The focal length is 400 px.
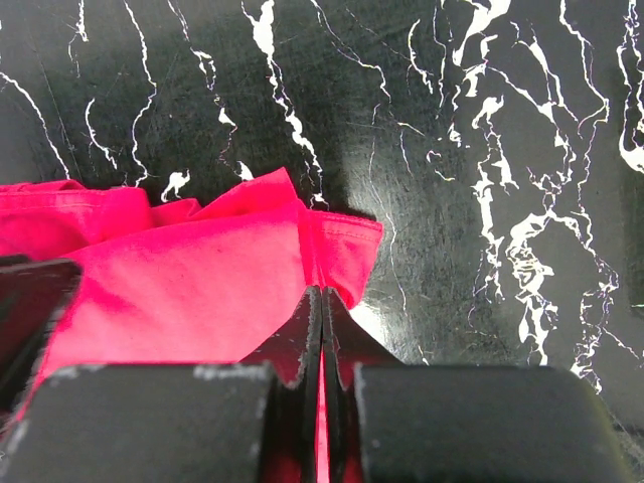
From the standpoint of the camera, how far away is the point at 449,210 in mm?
242

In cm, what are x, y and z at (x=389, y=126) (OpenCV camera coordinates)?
(3.7, -7.0, 23.1)

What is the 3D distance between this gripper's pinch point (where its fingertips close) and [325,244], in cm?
6.1

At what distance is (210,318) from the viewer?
0.208 m

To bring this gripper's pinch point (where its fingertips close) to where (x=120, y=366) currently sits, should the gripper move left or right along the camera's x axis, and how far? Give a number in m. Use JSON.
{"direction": "left", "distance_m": 0.017}

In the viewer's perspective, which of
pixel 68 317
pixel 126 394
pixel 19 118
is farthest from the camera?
pixel 19 118

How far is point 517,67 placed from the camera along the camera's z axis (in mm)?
226

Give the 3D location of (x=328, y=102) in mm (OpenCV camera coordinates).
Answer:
(1, -83, 227)

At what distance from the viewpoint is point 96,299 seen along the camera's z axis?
20.3cm

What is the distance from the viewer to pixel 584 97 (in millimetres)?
231

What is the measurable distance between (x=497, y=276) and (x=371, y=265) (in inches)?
3.50

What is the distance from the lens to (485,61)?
0.739 feet

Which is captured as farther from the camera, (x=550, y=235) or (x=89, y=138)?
(x=550, y=235)

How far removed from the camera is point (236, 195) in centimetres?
20.7

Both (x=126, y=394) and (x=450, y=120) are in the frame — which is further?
(x=450, y=120)

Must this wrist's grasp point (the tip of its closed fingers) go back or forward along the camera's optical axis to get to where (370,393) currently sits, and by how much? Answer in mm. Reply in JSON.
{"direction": "back", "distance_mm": 116}

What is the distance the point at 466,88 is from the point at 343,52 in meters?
0.074

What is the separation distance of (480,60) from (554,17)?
0.047m

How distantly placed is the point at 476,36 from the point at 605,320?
20.0cm

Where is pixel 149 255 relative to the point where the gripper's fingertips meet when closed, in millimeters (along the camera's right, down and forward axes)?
(-85, -15, 44)

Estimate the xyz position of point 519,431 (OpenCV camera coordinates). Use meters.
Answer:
(0.015, 0.015, 0.031)

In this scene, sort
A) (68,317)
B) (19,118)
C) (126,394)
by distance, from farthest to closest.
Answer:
(19,118) → (68,317) → (126,394)

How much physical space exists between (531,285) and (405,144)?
0.123 m

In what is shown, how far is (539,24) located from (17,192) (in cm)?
30.6

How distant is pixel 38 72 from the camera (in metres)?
0.219

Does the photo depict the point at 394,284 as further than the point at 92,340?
Yes

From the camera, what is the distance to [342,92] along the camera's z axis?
0.743ft
